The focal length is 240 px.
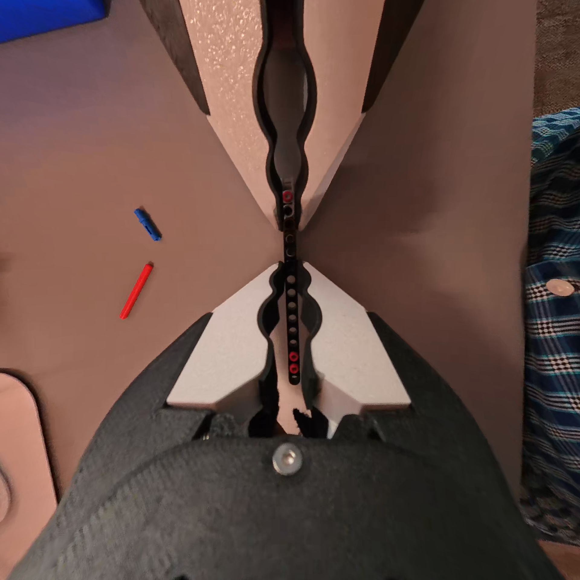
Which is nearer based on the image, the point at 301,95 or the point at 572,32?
the point at 301,95

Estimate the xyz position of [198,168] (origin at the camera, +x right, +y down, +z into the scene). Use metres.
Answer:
(-0.060, -0.081, 0.161)

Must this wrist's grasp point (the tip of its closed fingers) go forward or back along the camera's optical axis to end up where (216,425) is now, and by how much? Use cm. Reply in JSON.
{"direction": "back", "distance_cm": 9.4}

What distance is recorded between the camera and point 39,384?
0.671 feet

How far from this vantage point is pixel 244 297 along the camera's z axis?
0.337 ft

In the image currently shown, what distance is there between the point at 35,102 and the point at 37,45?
0.033 m

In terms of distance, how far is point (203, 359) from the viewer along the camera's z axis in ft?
0.246

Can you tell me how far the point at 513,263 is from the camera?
0.149 metres

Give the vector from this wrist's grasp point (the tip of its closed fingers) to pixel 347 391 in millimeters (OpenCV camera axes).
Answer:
(15, 43, -86)

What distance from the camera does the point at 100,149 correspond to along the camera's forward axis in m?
0.166

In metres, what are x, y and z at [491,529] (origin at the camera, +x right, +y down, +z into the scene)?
(0.034, 0.040, 0.041)

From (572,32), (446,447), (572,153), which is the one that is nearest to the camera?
(446,447)

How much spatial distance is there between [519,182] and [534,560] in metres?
0.174

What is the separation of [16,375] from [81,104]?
220 mm

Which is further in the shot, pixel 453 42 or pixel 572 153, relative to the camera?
pixel 572 153

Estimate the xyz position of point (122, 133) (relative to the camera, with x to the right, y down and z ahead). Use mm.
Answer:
(-112, -105, 162)

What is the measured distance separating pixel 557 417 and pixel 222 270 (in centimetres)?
21.9

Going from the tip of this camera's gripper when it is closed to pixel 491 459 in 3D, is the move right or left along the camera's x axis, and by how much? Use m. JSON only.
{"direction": "right", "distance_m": 0.043}

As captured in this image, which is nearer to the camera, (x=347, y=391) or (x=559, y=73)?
(x=347, y=391)

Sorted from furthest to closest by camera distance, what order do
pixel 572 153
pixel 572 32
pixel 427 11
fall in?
pixel 572 32 > pixel 572 153 > pixel 427 11

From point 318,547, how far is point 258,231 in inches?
5.93

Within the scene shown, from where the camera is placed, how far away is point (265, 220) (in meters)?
0.162

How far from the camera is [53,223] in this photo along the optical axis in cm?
17.9

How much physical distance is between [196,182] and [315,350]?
143mm

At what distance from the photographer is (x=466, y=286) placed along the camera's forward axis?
154 millimetres

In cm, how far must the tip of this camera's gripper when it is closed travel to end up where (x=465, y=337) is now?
12.4

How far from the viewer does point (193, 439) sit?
56 mm
